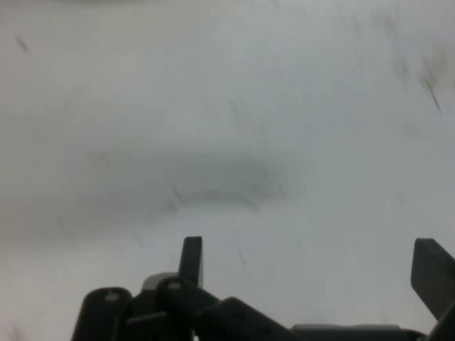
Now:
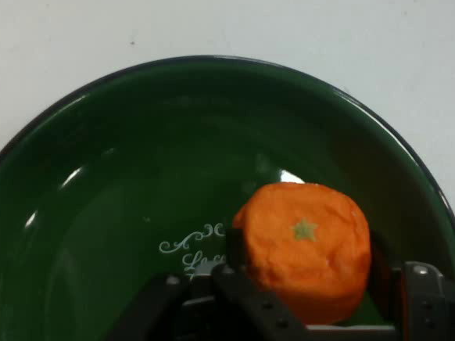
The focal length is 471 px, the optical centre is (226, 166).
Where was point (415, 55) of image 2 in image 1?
out of view
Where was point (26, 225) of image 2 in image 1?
out of view
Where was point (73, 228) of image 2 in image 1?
out of view
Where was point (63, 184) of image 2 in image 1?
out of view
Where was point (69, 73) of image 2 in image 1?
out of view
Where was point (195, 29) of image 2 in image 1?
out of view
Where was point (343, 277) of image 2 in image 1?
out of view
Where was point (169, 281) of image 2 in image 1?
on the gripper
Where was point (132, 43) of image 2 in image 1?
out of view
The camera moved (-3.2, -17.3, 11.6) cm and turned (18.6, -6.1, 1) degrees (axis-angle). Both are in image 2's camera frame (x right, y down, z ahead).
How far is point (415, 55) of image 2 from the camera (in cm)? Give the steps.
Match in image 1: out of view, so can't triangulate
Depth by eye ≈ 27.2 cm
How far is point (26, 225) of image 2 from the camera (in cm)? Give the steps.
Match in image 1: out of view, so can't triangulate
Depth by eye ≈ 22.9 cm
